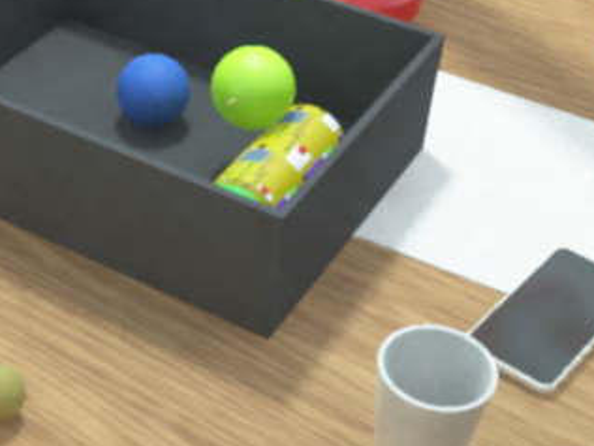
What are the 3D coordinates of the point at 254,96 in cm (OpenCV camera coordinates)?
(-3.5, -10.4, 110.0)

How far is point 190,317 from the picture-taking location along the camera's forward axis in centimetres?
103.7

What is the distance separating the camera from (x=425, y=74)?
114.9 cm

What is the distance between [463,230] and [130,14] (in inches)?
15.83

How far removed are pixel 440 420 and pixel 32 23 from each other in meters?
0.651

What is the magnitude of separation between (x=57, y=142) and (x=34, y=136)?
0.022 meters

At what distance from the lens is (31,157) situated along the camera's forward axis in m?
1.039

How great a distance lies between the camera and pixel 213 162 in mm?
1183

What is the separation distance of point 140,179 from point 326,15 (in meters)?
0.293

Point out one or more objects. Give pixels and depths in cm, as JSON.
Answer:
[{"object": "cup", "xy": [422, 431], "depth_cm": 85.1}, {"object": "ball", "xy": [153, 91], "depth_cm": 116.9}, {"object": "phone", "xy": [553, 318], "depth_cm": 106.2}]

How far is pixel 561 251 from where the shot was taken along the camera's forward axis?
1.128 metres

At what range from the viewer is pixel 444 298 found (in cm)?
108.5

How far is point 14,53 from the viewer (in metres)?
1.280

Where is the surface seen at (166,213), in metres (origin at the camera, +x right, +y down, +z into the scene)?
(-0.098, -0.007, 1.000)

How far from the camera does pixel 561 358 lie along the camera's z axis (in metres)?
1.029
